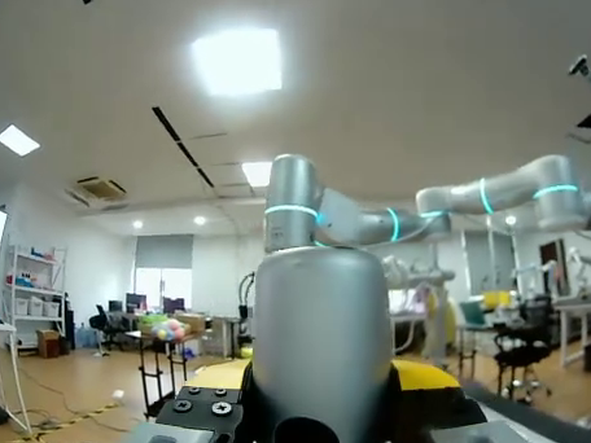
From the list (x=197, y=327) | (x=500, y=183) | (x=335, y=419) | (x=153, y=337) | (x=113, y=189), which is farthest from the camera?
(x=113, y=189)

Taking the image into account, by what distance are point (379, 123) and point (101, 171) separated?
11.548ft

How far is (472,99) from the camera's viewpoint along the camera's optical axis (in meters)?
1.947

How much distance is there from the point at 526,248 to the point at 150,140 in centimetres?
647.7

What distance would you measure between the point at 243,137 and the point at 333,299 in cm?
288.0

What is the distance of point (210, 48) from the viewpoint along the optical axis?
1536mm

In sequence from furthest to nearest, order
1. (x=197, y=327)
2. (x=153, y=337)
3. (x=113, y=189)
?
(x=113, y=189)
(x=197, y=327)
(x=153, y=337)

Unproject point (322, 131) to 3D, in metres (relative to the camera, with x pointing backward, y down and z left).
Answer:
(-2.681, -0.919, -0.253)

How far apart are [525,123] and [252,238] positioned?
5006 millimetres

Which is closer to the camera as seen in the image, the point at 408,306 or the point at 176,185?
the point at 176,185

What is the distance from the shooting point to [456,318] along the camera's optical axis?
379.9cm

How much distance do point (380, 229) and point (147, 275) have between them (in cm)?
595.7

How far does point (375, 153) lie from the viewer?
3.040 meters

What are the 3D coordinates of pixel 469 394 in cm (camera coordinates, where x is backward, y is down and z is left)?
(-45.5, 40.6, -40.4)

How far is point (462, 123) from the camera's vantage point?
7.583ft

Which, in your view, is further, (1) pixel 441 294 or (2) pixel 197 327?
(2) pixel 197 327

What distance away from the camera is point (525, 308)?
6.914 feet

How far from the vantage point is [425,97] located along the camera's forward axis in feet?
6.785

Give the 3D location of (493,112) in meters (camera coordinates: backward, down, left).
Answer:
(-2.027, -1.141, -1.882)

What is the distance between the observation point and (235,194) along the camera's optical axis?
13.558ft

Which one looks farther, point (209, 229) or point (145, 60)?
point (209, 229)

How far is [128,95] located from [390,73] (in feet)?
7.200

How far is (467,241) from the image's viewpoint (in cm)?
518.1
